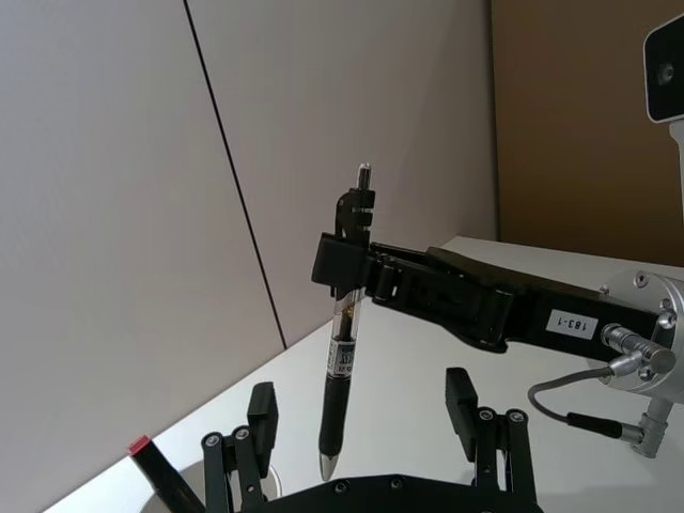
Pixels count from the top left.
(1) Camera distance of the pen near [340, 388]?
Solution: 18.4 cm or so.
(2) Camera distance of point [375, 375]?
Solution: 49.1 cm or so.
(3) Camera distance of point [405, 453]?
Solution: 38.5 cm or so.
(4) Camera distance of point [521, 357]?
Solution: 47.7 cm or so.
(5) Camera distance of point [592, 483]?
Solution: 32.9 cm or so.
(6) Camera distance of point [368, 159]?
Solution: 61.9 cm or so.
